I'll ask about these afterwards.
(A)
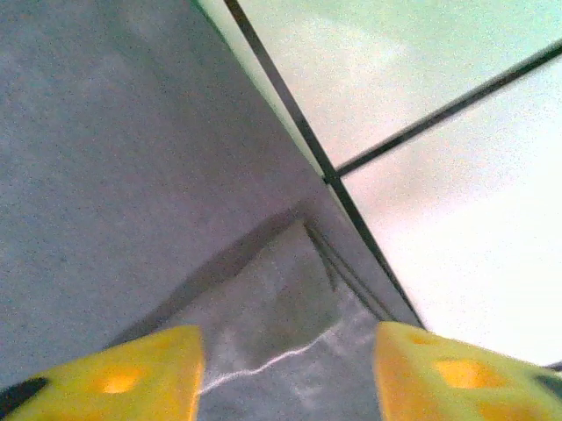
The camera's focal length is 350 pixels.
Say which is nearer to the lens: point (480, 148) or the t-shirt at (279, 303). Point (480, 148)
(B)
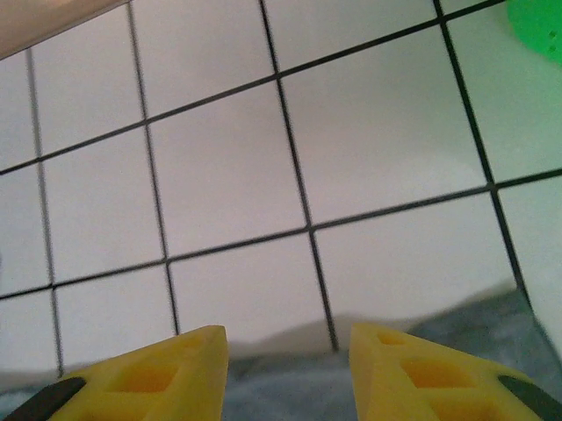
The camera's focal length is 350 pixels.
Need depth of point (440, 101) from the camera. 19.1 cm
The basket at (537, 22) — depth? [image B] 16.7 cm
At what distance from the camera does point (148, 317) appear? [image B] 23.0 cm
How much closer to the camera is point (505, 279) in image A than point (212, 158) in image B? 10.6 cm
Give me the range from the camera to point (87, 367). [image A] 6.8 cm
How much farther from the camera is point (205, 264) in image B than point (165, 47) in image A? 9.7 cm
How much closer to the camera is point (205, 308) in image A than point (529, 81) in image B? 3.1 cm
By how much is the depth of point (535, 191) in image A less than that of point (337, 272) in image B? 8.7 cm
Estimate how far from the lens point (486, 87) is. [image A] 10.7 cm
